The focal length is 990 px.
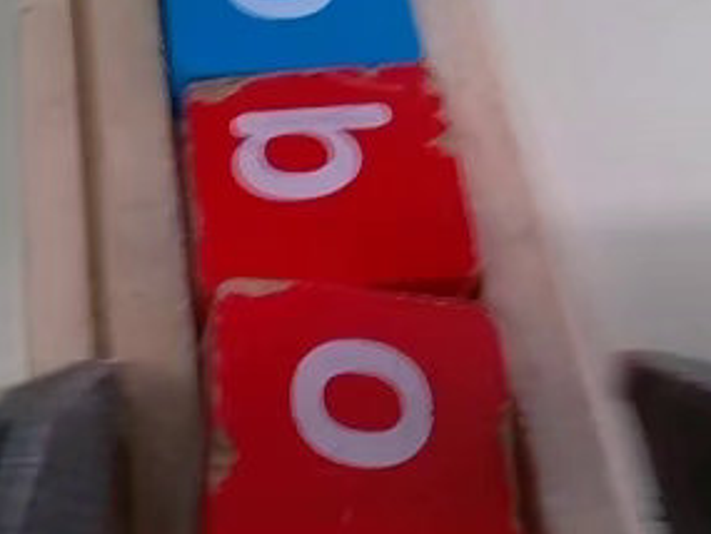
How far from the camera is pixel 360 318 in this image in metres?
0.102

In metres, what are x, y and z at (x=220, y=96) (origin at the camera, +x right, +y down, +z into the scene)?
(-0.016, -0.020, 0.118)

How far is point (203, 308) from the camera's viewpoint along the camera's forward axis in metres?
0.105

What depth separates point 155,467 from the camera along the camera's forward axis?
0.100 meters

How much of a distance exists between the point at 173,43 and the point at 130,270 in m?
0.030

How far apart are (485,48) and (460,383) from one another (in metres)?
0.055

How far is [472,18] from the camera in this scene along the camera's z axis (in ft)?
0.456

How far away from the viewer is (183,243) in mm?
114

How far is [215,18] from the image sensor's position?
0.411 feet

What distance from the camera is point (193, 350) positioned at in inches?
4.21

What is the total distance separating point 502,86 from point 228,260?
0.158ft

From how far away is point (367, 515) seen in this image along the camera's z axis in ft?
0.300

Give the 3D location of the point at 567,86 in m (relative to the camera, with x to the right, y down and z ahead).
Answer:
(0.029, -0.025, 0.141)

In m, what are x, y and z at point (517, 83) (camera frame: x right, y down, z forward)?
(0.022, -0.025, 0.140)

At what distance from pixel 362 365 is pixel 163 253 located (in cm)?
2.9

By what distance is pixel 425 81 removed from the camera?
0.123m

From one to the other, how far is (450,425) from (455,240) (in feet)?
0.075
